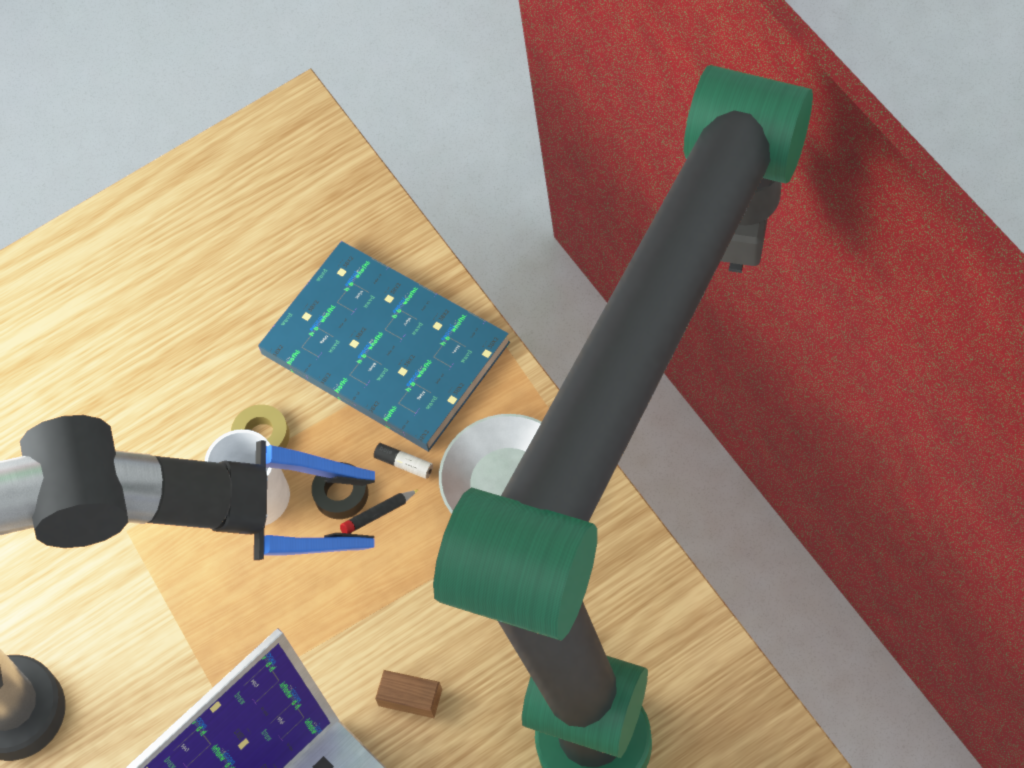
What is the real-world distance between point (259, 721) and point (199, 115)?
5.223 feet

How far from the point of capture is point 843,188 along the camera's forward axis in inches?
82.66

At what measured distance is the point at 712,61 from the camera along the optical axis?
222.4 centimetres

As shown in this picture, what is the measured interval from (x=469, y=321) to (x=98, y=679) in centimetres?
56.3

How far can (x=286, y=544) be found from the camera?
192.9cm

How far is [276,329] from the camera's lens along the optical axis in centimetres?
236.4

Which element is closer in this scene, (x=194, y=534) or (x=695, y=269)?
(x=695, y=269)

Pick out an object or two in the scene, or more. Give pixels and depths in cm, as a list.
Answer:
- marker (376, 512): 200.1 cm
- block (408, 694): 214.4 cm

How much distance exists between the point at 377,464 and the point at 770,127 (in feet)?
2.13

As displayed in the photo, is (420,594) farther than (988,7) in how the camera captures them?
No

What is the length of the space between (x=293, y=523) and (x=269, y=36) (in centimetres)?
141.4

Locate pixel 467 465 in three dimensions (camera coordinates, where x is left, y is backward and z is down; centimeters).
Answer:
(4.9, -227.8, 8.9)

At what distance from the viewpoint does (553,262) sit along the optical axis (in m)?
3.22

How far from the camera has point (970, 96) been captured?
129.41 inches

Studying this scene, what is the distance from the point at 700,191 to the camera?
5.918ft

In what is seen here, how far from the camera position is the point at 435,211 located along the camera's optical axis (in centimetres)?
328.4

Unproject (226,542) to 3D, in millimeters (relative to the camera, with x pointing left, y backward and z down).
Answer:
(311, -2272, 173)

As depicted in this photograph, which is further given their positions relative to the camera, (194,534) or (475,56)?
(475,56)
